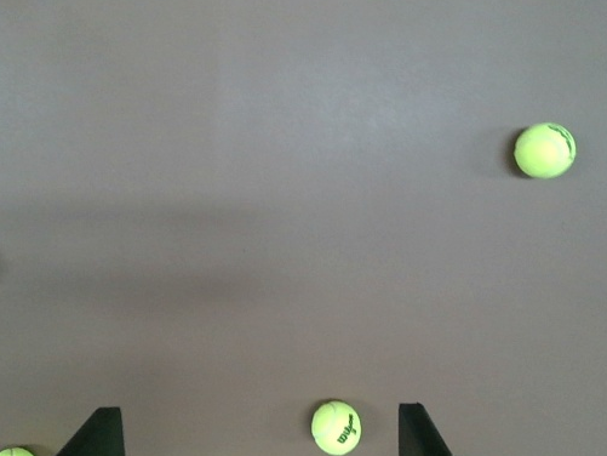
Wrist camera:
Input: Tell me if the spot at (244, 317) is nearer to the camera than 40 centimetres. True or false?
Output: False.
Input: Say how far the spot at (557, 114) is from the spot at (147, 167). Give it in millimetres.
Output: Roughly 538 millimetres.
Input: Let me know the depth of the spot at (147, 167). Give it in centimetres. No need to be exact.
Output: Roughly 61 centimetres.
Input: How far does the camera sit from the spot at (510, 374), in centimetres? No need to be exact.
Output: Roughly 68 centimetres.
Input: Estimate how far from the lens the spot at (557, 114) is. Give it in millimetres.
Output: Roughly 617 millimetres.
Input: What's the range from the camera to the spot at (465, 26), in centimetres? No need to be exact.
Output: Roughly 59 centimetres.
